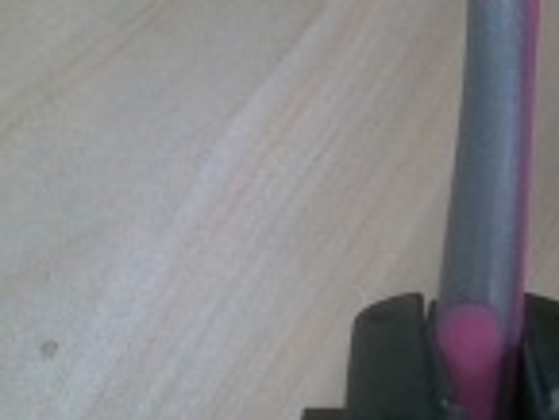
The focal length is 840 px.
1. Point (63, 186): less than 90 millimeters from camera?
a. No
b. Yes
a
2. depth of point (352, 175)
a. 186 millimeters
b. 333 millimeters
a
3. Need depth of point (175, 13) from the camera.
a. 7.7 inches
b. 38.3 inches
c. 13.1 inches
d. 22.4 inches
a
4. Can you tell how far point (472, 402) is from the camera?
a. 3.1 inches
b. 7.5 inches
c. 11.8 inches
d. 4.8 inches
a
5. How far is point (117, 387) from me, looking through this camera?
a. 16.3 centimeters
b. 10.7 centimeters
a
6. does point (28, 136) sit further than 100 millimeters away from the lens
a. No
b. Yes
b
